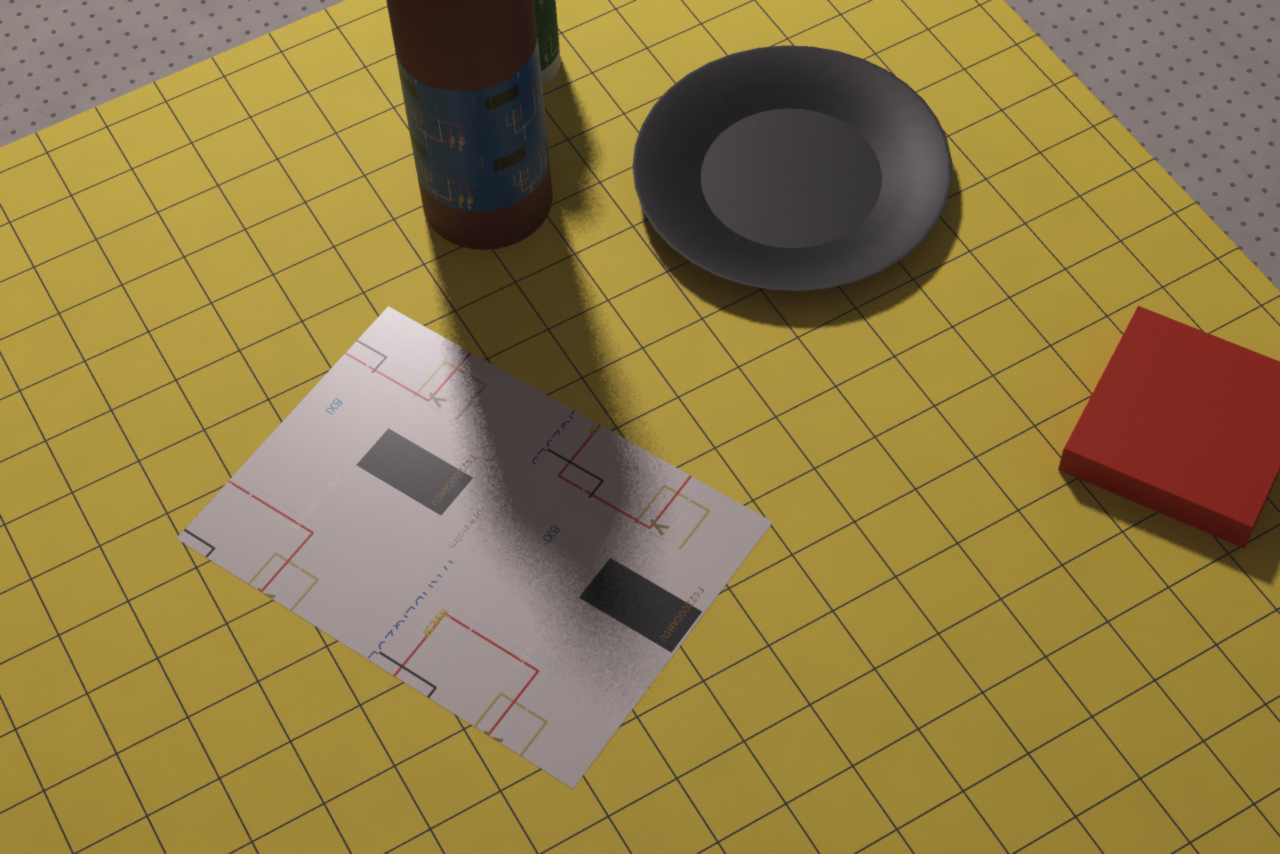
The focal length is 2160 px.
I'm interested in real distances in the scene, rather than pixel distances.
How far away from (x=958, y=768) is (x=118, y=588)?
0.509 meters

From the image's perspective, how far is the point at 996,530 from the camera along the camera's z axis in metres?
1.304

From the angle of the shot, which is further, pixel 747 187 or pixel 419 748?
pixel 747 187

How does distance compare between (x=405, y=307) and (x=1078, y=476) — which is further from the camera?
(x=405, y=307)

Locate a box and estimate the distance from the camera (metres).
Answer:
(1183, 427), 1.312 metres

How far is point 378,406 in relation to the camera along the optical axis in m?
1.366

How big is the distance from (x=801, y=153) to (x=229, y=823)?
588 mm

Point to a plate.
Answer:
(792,168)

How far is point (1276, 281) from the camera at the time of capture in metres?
2.284

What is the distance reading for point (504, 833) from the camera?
1206 millimetres

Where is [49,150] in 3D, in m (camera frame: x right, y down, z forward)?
(-0.408, -0.191, 1.492)

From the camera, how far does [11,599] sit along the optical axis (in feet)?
4.256

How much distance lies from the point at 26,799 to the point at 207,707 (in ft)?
0.368

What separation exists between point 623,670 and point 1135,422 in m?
0.348

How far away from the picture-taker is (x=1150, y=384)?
1329mm

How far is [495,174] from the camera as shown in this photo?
4.500 feet

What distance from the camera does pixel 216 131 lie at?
1.497 metres

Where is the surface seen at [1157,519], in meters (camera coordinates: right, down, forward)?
(0.313, 0.056, 1.305)

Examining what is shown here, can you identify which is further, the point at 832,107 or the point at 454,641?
the point at 832,107
